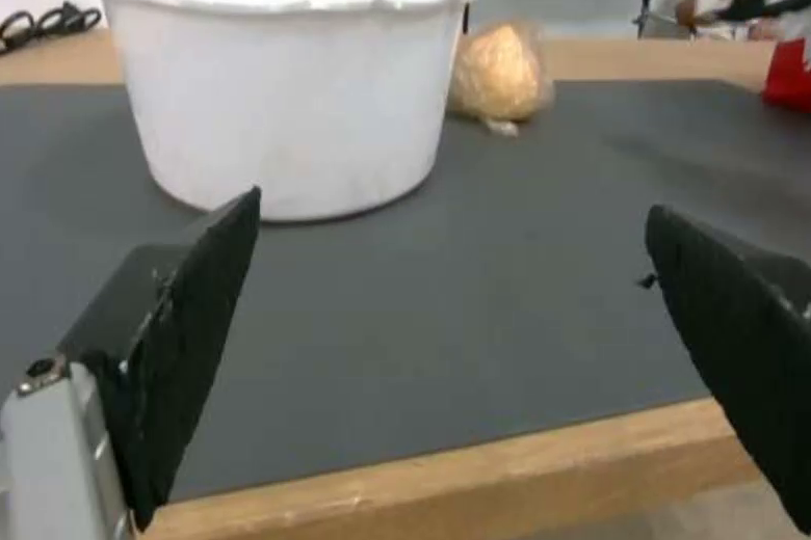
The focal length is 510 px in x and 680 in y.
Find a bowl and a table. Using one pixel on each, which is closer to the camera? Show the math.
Bowl: at (284, 83), depth ≈ 23.0 cm
Table: at (454, 488), depth ≈ 15.5 cm
Comparison: 15.5 < 23.0
Closer to the camera: table
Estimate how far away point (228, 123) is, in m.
0.24
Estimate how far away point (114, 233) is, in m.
0.25
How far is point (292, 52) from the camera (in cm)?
22.4
